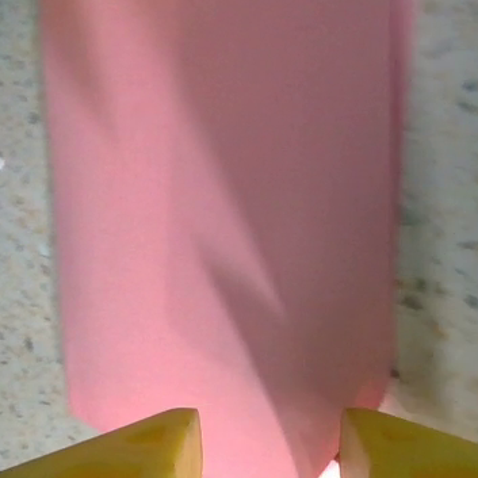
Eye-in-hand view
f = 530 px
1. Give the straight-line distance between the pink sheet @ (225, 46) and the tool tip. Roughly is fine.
7 cm
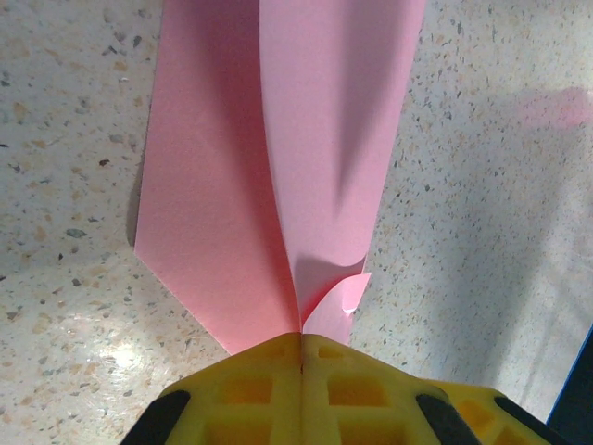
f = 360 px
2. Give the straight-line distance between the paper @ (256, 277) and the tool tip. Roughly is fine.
5 cm
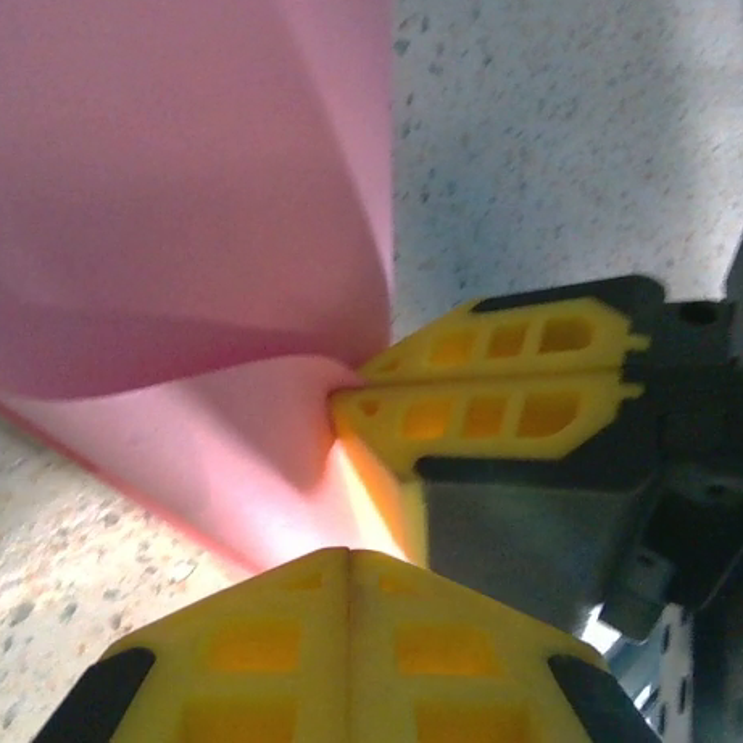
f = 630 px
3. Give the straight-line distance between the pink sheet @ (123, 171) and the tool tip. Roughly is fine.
8 cm
